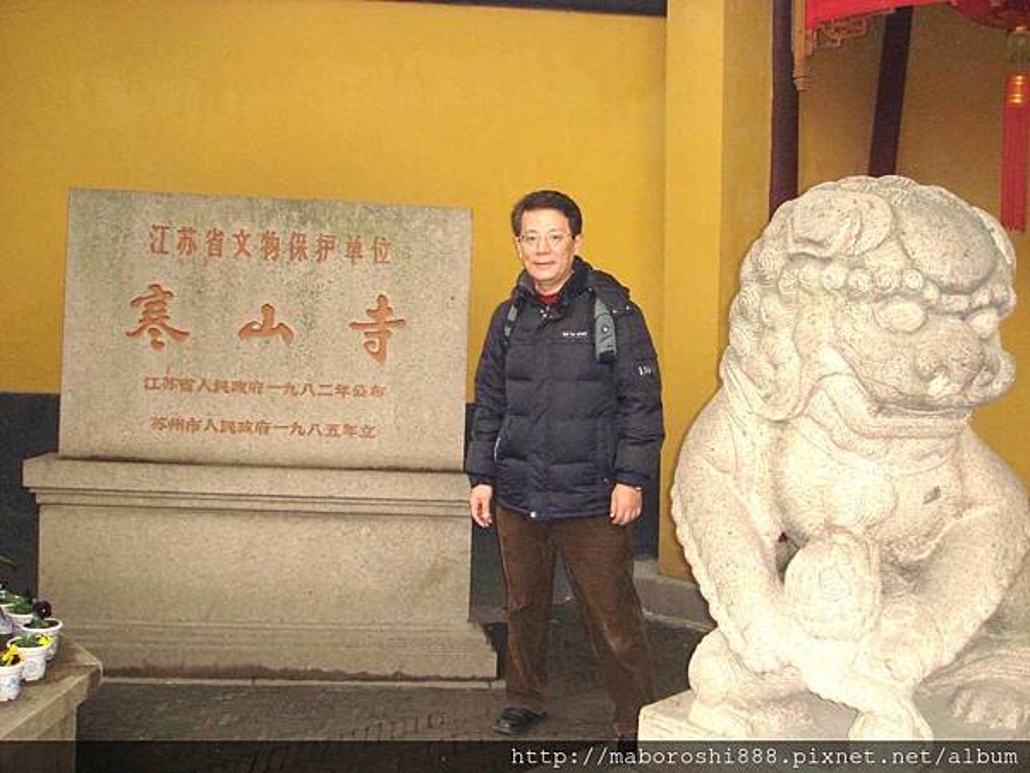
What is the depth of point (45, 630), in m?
2.92
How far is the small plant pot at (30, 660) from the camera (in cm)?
274.6
